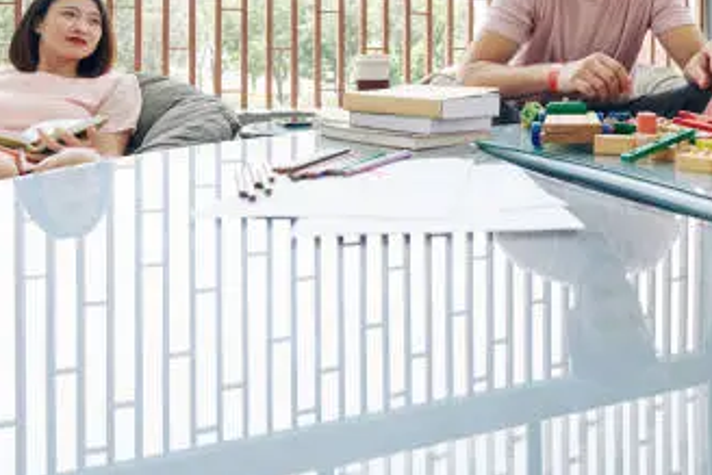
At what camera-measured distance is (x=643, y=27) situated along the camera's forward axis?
8.38 ft

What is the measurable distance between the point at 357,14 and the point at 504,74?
9.68 feet

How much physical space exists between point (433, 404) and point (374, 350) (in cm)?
8

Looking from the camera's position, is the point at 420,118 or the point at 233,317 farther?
the point at 420,118

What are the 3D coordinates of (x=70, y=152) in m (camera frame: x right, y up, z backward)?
(-0.70, 0.21, -2.48)

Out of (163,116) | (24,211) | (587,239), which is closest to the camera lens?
(587,239)

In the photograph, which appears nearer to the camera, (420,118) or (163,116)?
(420,118)

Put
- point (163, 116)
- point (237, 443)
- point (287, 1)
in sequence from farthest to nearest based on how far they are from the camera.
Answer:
1. point (287, 1)
2. point (163, 116)
3. point (237, 443)

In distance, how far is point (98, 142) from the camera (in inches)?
112

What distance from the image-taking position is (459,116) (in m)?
1.40

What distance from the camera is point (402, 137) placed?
1400mm

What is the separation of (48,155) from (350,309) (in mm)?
2220

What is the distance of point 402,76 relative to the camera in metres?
5.00

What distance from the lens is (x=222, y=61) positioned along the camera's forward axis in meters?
4.73

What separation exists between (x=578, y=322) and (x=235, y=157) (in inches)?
35.2

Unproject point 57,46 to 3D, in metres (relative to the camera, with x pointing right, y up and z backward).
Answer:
(-0.88, 0.57, -2.96)

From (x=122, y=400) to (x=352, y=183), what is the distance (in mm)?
618

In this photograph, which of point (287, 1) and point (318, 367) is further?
point (287, 1)

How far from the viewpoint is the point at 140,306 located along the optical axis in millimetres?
519

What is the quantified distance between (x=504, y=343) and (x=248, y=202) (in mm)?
469

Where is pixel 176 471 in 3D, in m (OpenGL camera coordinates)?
(-0.05, -0.07, -0.31)

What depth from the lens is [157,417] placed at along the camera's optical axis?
1.18ft

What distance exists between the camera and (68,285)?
1.88ft
